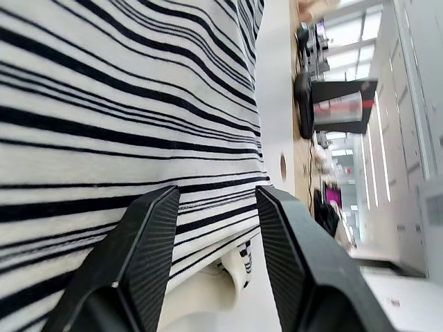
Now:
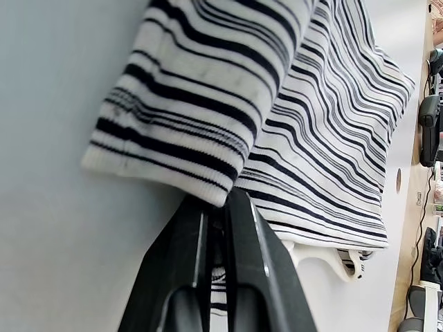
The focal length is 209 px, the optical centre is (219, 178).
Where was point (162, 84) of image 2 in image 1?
out of view
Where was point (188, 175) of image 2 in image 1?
moved
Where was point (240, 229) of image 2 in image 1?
moved
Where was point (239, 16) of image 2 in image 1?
moved
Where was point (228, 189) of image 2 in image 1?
moved
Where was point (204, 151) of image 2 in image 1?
moved
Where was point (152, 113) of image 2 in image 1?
moved
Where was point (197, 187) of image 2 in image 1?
moved
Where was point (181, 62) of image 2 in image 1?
out of view
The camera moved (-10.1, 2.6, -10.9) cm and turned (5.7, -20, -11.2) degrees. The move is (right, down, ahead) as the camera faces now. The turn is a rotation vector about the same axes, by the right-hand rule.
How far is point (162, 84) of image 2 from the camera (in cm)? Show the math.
Same point in image 1: out of view, so can't triangulate
Depth ≈ 7.0 cm
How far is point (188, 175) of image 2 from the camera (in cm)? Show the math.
Same point in image 1: it moved, so can't triangulate
Depth ≈ 6.9 cm
